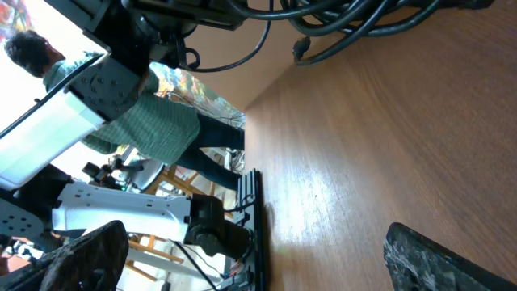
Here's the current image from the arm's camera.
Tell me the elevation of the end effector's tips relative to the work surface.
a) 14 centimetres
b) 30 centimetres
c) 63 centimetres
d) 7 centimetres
b
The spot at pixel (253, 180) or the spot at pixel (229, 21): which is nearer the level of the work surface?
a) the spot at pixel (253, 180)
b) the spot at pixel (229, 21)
a
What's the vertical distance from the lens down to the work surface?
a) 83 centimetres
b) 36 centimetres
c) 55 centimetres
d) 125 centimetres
b
